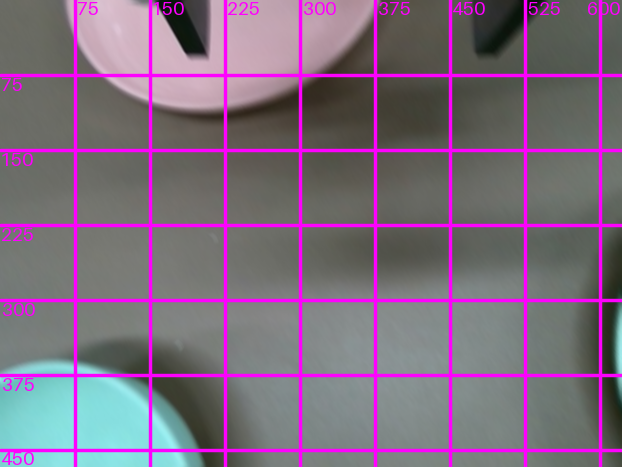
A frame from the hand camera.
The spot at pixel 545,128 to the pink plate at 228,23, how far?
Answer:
approximately 194mm
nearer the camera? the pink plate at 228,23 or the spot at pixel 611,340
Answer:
the spot at pixel 611,340
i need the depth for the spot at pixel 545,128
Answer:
approximately 234mm
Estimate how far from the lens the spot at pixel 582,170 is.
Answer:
approximately 228mm
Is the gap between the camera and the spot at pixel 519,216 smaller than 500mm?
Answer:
yes
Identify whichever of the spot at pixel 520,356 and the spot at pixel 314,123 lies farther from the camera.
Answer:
the spot at pixel 314,123
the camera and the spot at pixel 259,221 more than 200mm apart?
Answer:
yes
